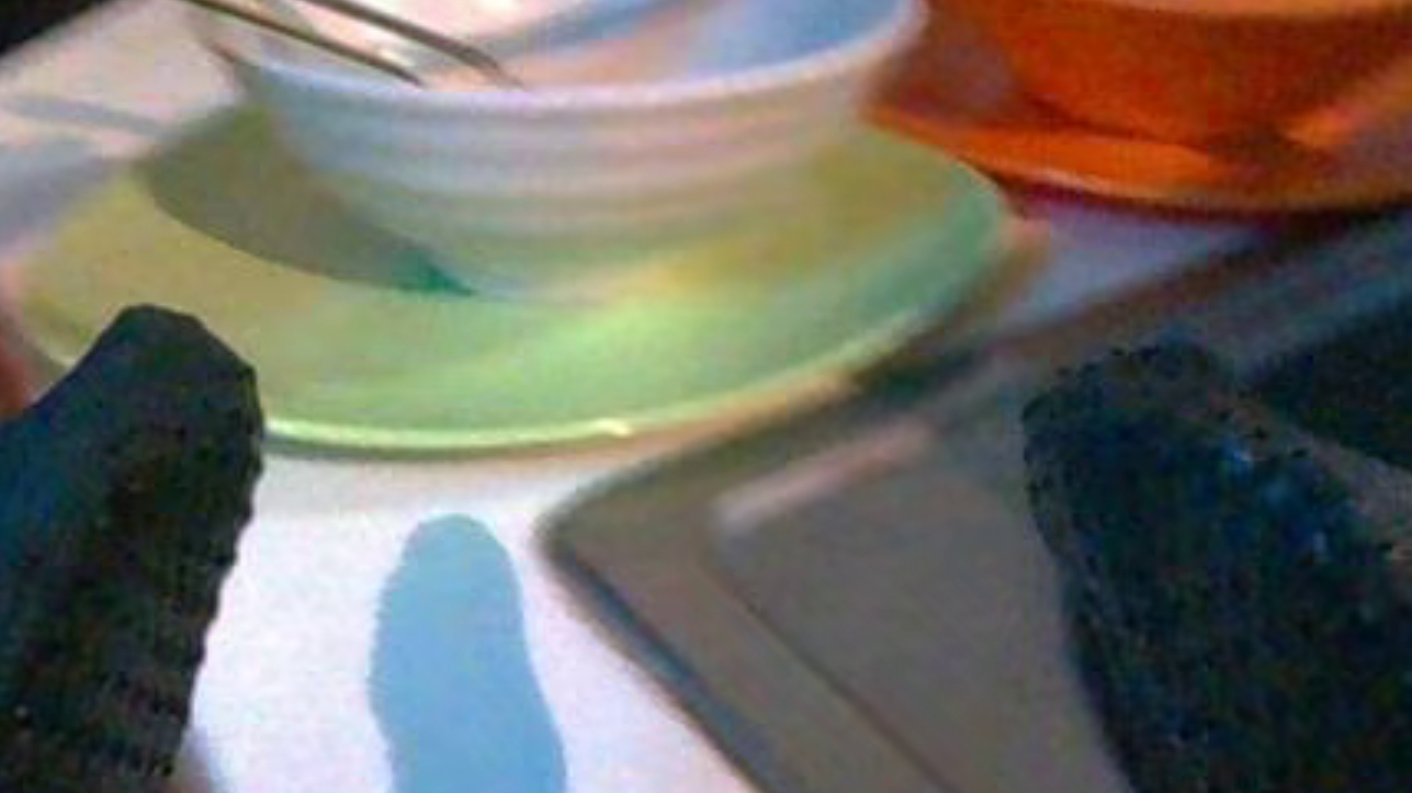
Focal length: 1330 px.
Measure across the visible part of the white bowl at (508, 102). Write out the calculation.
True size ≈ 12.5 cm
Opposite edges: (255, 102), (863, 102)
Apparent size = 863 - 255 = 608 px
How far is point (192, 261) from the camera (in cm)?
32.1
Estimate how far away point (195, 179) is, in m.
0.37
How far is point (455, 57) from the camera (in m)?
0.33
